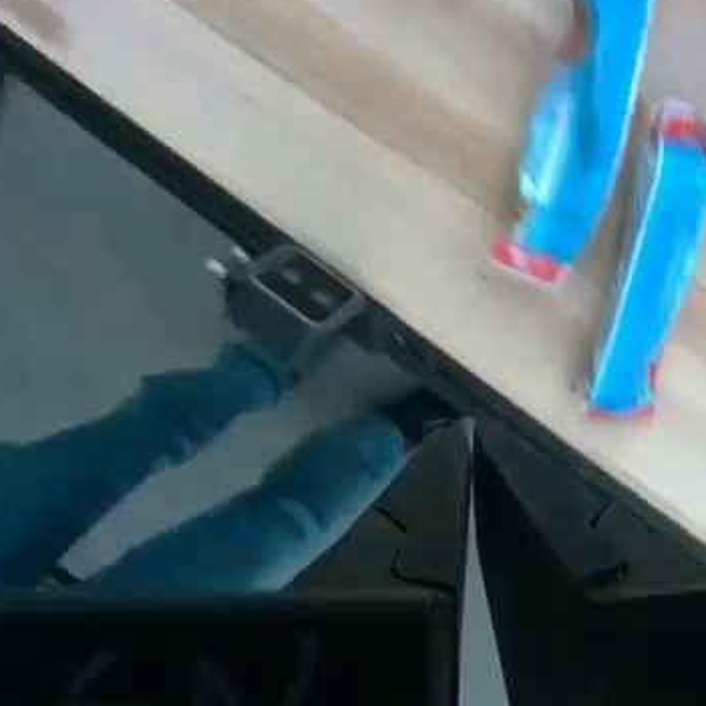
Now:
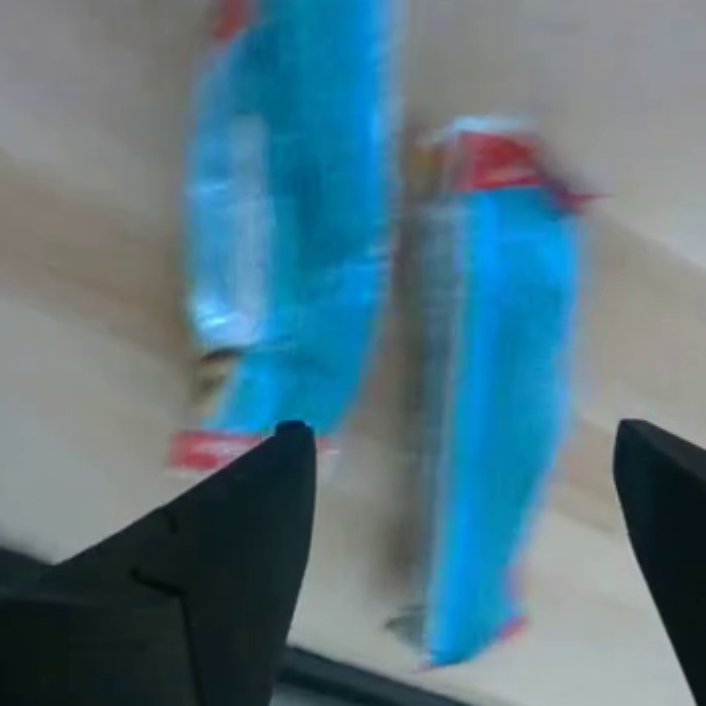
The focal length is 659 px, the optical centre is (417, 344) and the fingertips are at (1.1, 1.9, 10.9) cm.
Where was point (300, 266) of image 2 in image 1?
[574, 168]
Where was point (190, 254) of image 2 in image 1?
[524, 156]
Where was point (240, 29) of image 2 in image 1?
[575, 57]
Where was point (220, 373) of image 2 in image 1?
[525, 216]
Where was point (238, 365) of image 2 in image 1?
[534, 214]
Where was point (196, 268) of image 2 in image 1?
[525, 163]
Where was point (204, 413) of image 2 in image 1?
[511, 237]
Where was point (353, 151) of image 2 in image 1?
[613, 115]
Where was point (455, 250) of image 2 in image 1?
[653, 166]
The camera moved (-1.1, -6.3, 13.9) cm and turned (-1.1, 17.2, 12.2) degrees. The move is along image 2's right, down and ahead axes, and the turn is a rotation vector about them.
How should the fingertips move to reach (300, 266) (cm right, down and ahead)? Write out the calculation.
Match in image 1: (574, 168)
Lens distortion: small
Without the rotation = (574, 168) rotated by (1.1, -17.2, -12.2) degrees = (334, 149)
Parallax in y = 149 − 266 = -117 px
Pixels from centre = 149 − 344 = -195 px
Depth = (focal length × move down − pixels from centre × move ahead) / parallax = (659 × (-6.3) − (-195) × 13.9) / (-117) = (-4151.7 − (-2710.5)) / (-117) = -1441.2 / (-117) = 12.3 cm
Right of the camera = (x − centre x) × depth / focal length = (300 − 417) × 12.3 / 659 = -2.2 cm
Down from the camera = (y − centre y) × depth / focal length = (266 − 344) × 12.3 / 659 = -1.5 cm
Offset = (right, down, depth) − fingertips = (-2.2, -1.5, 12.3) − (1.1, 1.9, 10.9) = (-3.3, -3.4, 1.4) cm
Is that point where the fingertips would close? no
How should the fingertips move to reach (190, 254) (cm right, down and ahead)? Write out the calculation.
Match in image 1: (524, 156)
Lens distortion: small
Without the rotation = (524, 156) rotated by (1.1, -17.2, -12.2) degrees = (282, 144)
Parallax in y = 144 − 254 = -110 px
Pixels from centre = 144 − 344 = -200 px
Depth = (focal length × move down − pixels from centre × move ahead) / parallax = (659 × (-6.3) − (-200) × 13.9) / (-110) = (-4151.7 − (-2780)) / (-110) = -1371.7 / (-110) = 12.5 cm
Right of the camera = (x − centre x) × depth / focal length = (190 − 417) × 12.5 / 659 = -4.3 cm
Down from the camera = (y − centre y) × depth / focal length = (254 − 344) × 12.5 / 659 = -1.7 cm
Offset = (right, down, depth) − fingertips = (-4.3, -1.7, 12.5) − (1.1, 1.9, 10.9) = (-5.4, -3.6, 1.6) cm
Is that point where the fingertips would close? no
